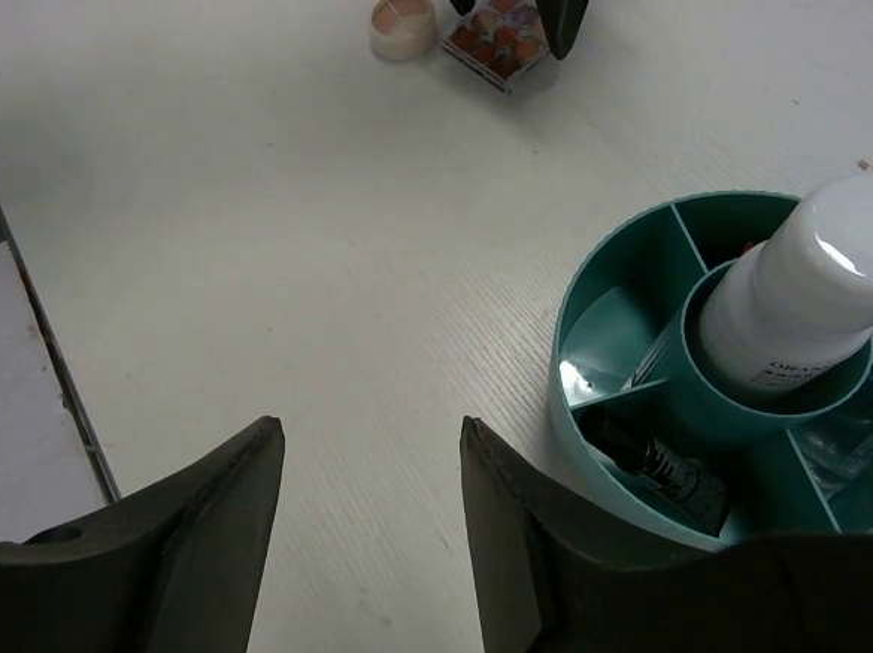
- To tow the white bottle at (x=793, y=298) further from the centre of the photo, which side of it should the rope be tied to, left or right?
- right
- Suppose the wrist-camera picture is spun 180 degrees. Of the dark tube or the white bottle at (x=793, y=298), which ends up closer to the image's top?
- the dark tube
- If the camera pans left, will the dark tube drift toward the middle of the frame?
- no
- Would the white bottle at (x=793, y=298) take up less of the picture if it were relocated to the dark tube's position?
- yes
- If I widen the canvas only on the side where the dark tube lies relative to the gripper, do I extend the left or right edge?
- right
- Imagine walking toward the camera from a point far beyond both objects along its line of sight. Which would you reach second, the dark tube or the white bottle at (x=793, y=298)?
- the white bottle
